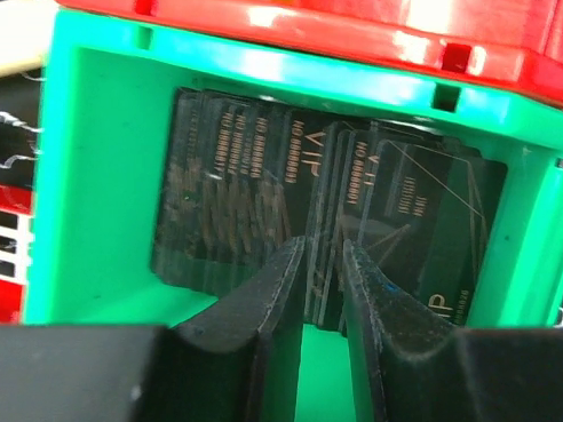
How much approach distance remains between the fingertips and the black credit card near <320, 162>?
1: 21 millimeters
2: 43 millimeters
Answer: 2
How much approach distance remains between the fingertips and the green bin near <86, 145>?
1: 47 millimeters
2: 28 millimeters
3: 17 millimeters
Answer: 2
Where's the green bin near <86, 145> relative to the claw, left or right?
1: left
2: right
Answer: 1
